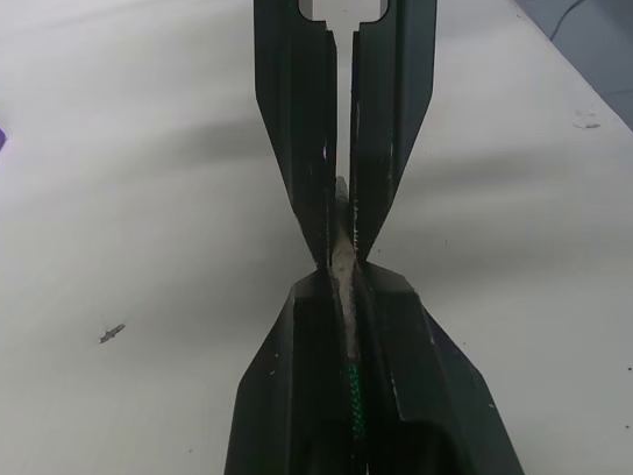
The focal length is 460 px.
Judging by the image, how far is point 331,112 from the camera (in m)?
0.090

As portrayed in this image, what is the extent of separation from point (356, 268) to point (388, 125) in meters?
0.028

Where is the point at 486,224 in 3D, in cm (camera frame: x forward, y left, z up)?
(13.1, -4.8, 0.4)

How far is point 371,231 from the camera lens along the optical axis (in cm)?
9.5

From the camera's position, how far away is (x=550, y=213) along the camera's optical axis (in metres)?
0.132

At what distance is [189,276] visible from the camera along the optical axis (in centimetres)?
13.2

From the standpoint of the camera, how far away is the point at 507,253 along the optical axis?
0.125 metres

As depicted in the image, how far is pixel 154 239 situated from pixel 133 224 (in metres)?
0.012

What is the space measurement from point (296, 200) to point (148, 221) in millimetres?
72

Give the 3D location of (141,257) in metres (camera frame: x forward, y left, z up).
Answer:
(0.139, 0.054, -0.006)

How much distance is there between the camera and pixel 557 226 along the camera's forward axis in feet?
0.424

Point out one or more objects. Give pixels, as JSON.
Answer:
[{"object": "lace", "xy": [339, 257]}]

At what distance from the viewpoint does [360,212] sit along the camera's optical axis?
92mm

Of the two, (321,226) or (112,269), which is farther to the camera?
(112,269)

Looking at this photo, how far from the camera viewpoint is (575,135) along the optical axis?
0.148 meters

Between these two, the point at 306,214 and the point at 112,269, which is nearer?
the point at 306,214
